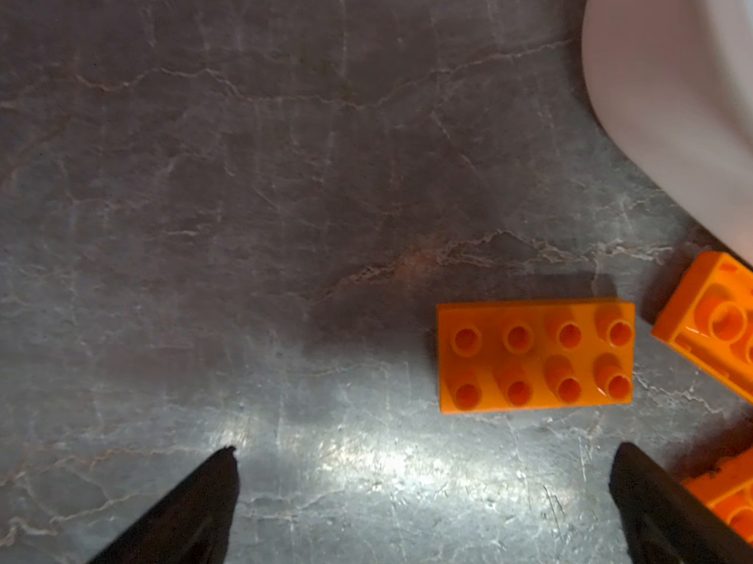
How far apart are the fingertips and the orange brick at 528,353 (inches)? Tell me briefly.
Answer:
The gap from the gripper tips to the orange brick at 528,353 is around 1.9 inches.
